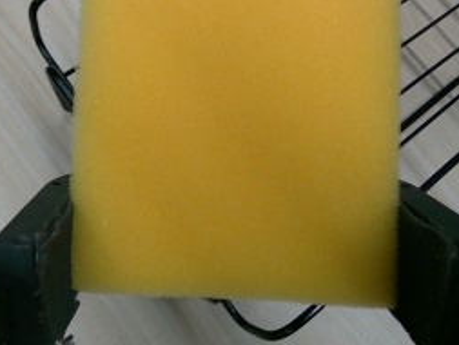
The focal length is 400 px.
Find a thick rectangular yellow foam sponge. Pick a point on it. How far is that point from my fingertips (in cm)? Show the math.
Where the fingertips would meet: pixel (221, 195), depth ≈ 11.2 cm
Thick rectangular yellow foam sponge: pixel (234, 186), depth ≈ 7.7 cm
Forward = object depth - fingertip depth = 7.7 - 11.2 = -3.5 cm
Right of the fingertips ≈ 0.0 cm
Down from the fingertips ≈ -0.4 cm
Distance = √(forward² + right² + down²) = √((-3.5)² + 0.0² + (-0.4)²) = 3.5 cm
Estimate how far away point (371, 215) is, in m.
0.076
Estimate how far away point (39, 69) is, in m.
0.198
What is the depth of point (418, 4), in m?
0.242
